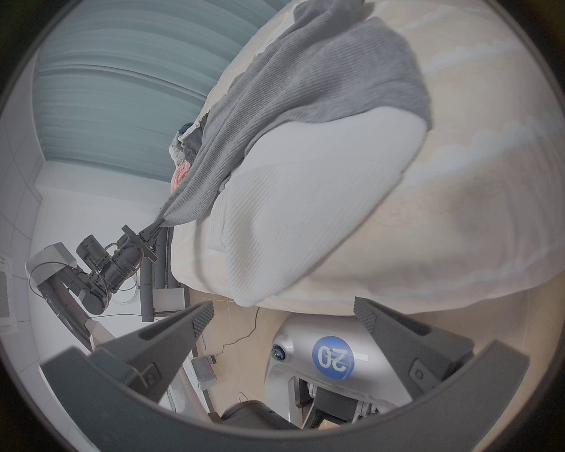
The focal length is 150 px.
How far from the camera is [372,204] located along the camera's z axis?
0.079m

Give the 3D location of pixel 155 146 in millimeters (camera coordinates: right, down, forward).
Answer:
(-1590, -1001, 1421)

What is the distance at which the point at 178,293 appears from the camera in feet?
6.307

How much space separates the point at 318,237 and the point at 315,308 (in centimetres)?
9.6

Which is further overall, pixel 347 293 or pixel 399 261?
pixel 347 293

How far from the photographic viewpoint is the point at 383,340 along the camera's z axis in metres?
0.056

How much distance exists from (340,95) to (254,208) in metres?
0.114

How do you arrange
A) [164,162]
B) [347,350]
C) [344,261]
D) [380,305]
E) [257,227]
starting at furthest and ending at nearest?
[164,162] → [347,350] → [257,227] → [344,261] → [380,305]

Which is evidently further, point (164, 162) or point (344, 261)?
point (164, 162)

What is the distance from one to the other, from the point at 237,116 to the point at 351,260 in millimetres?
246

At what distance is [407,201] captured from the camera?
2.78 inches

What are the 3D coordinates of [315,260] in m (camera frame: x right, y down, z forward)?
(0.024, 0.025, 0.106)

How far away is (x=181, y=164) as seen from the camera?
695 mm

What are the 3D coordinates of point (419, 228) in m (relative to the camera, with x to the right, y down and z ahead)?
(0.077, 0.001, 0.067)

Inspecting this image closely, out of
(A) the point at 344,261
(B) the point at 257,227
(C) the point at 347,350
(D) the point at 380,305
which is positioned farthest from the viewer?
(C) the point at 347,350

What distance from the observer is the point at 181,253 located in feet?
1.809

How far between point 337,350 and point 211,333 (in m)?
1.726

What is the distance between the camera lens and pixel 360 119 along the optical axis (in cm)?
7.5

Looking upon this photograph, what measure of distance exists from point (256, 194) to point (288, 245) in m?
0.056

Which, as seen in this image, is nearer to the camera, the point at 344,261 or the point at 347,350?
the point at 344,261

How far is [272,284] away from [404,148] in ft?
0.433

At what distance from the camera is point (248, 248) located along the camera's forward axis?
0.130m

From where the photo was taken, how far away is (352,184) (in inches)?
3.24
